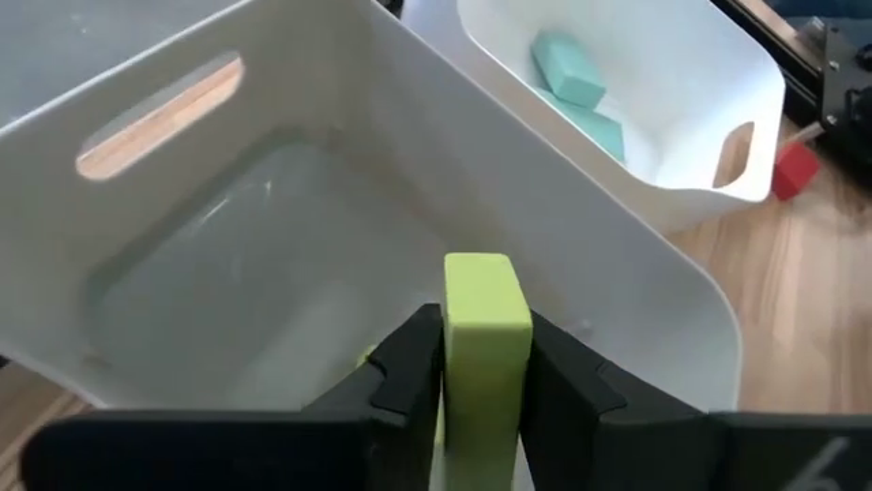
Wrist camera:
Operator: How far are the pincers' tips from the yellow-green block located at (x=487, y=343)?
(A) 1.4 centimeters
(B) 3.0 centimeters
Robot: (B) 3.0 centimeters
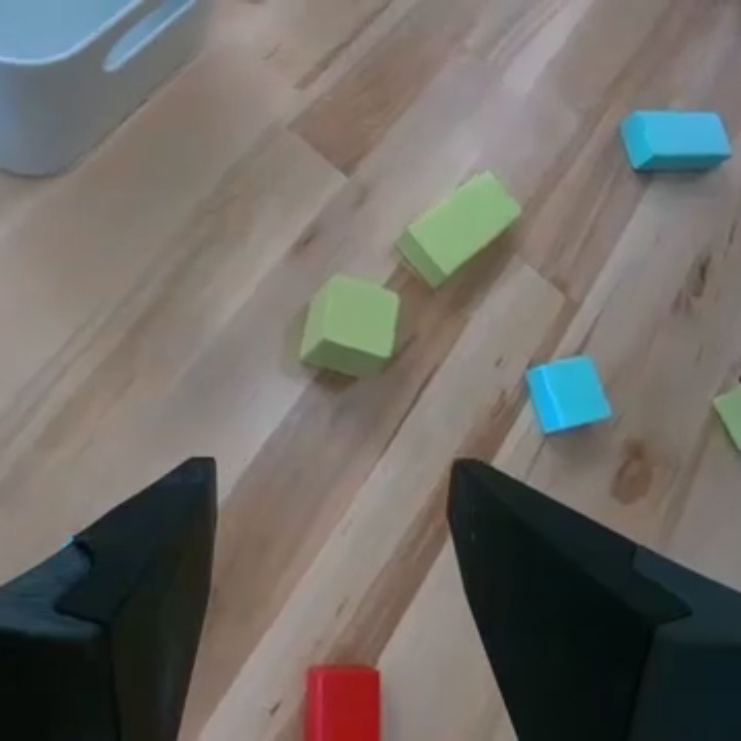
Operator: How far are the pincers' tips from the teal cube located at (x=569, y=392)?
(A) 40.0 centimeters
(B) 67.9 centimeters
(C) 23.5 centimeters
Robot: (C) 23.5 centimeters
